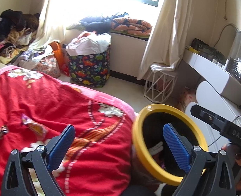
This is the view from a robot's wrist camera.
[request] the depth at the dinosaur-print hamper at pixel (89,67)?
[reply] Its depth is about 107.9 centimetres.
[request] the depth at the yellow-rimmed trash bin at pixel (186,119)?
[reply] Its depth is about 33.7 centimetres.
[request] the depth at the red flowered blanket at pixel (47,96)?
[reply] Its depth is about 27.8 centimetres.
[request] the depth at the surface at (55,29)?
[reply] Its depth is about 116.0 centimetres.
[request] the depth at the surface at (145,98)?
[reply] Its depth is about 131.0 centimetres.
